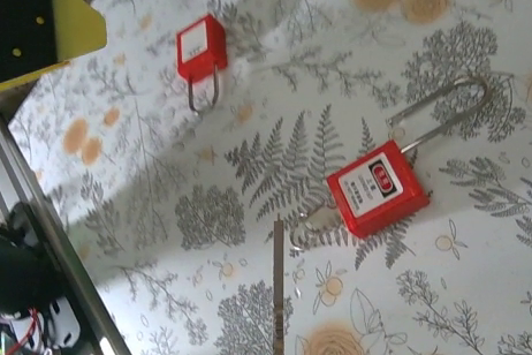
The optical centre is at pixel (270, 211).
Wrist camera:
If the camera's axes are x right, y down, z forward, what are the coordinates of the white label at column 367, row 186 relative to the camera, in mm?
=> (54, -14, 251)
Tell me the coordinates of the red padlock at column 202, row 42 in the camera's frame of reference, where the axes are x right, y down, z forward, in mm.
=> (-56, -139, 368)
